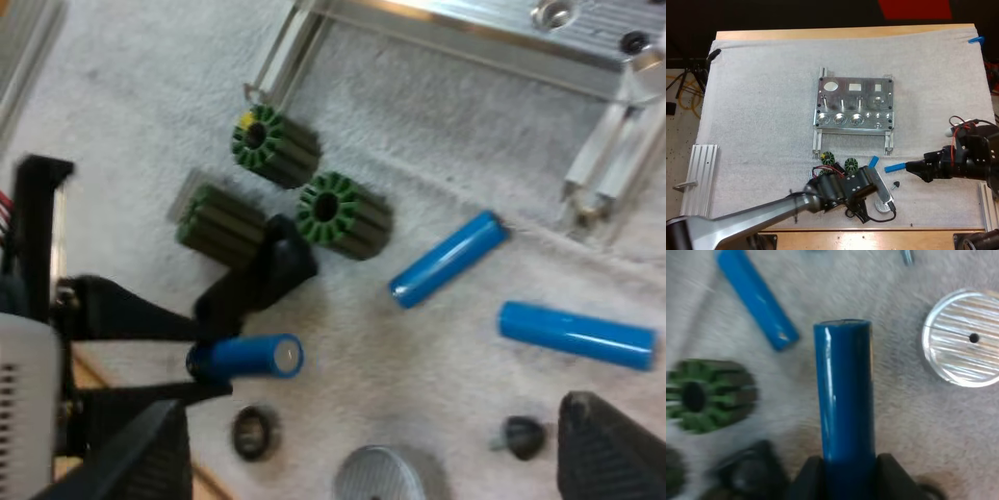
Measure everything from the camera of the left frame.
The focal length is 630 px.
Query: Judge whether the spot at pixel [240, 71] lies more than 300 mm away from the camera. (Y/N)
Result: Y
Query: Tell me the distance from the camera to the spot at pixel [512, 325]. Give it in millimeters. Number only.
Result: 292
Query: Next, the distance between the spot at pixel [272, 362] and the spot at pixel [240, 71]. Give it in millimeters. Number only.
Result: 275
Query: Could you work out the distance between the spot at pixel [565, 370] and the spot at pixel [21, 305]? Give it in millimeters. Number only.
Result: 229
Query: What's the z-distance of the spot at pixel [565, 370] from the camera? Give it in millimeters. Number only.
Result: 289
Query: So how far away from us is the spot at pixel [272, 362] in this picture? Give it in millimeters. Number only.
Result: 248
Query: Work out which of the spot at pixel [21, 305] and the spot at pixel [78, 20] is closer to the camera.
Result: spot at pixel [21, 305]
